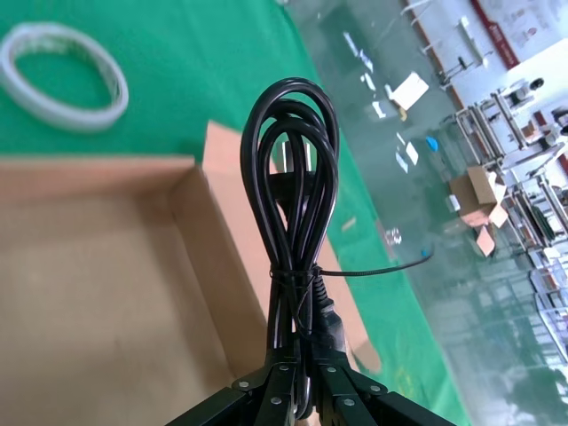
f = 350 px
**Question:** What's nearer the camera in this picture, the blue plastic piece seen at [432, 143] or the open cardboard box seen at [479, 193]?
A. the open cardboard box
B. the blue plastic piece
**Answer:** A

